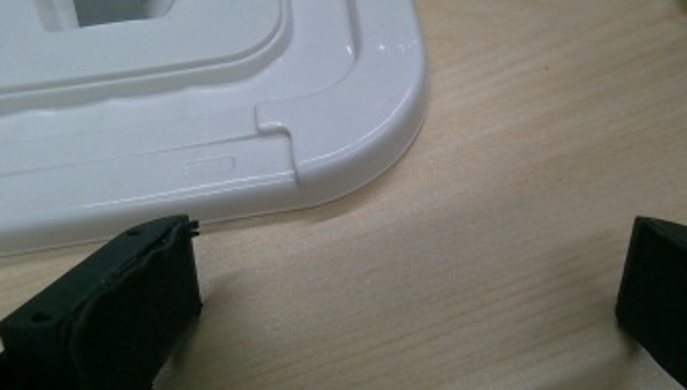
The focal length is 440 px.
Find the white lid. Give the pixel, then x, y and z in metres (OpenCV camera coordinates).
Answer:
(169,98), at (-0.046, -0.026, 0.121)

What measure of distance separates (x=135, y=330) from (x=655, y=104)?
0.139m

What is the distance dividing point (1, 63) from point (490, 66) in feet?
0.441

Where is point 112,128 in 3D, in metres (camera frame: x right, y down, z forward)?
(-0.058, -0.017, 0.116)

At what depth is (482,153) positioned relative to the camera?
0.379 ft

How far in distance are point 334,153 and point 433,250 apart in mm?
33

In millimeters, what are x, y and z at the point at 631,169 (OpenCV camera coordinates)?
(75, -7, 111)

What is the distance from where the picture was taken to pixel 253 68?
0.122m

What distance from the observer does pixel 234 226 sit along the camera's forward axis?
109 mm

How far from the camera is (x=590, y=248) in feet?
0.334

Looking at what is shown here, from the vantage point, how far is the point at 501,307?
0.317ft

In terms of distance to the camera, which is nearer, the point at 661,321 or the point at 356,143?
the point at 661,321

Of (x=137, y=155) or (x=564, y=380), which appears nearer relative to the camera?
(x=564, y=380)

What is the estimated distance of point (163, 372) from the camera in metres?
0.094

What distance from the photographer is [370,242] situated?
0.105 meters

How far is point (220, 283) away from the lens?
0.103 metres

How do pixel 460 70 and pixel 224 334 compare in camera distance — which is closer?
pixel 224 334

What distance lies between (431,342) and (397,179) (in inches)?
1.62
